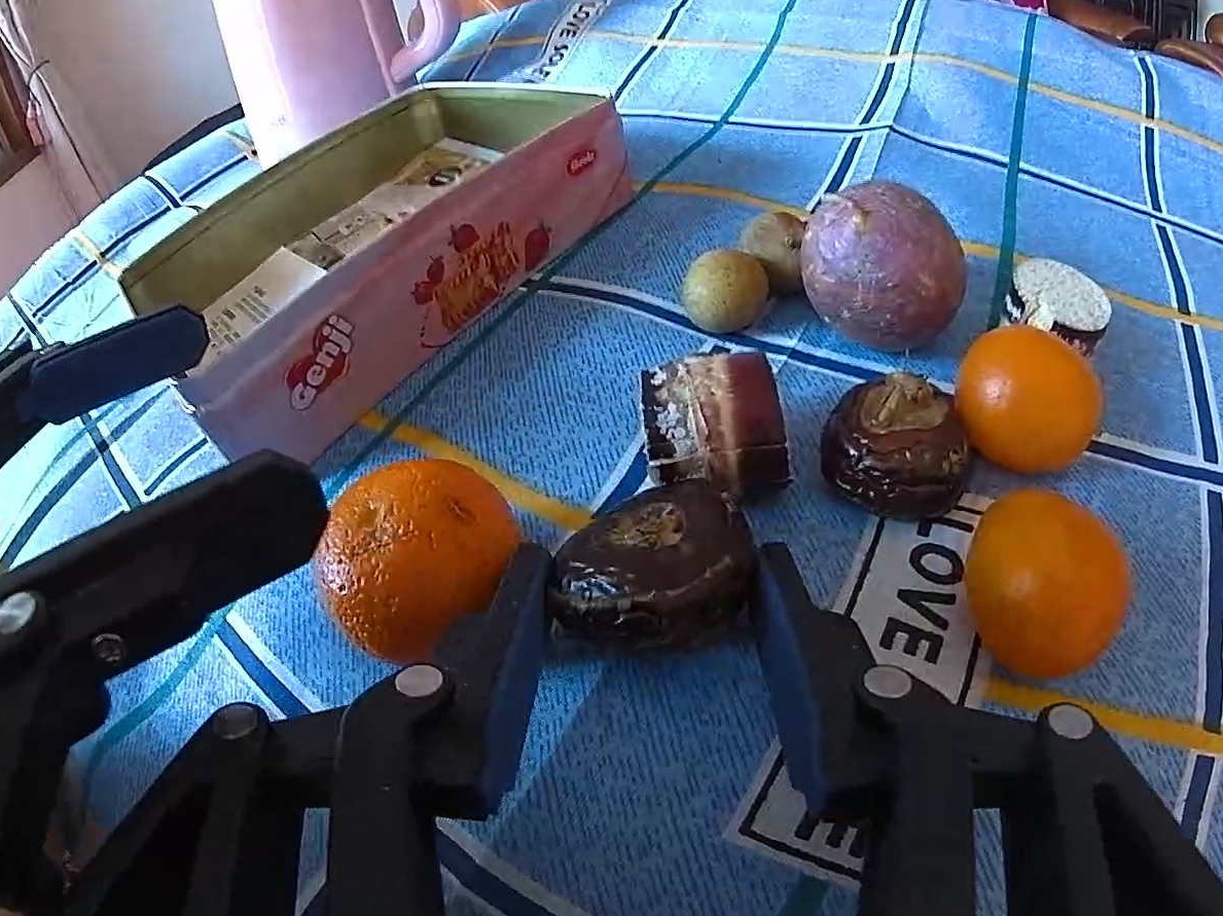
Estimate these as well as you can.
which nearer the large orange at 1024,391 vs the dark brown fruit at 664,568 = the dark brown fruit
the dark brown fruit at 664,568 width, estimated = 1.5 inches
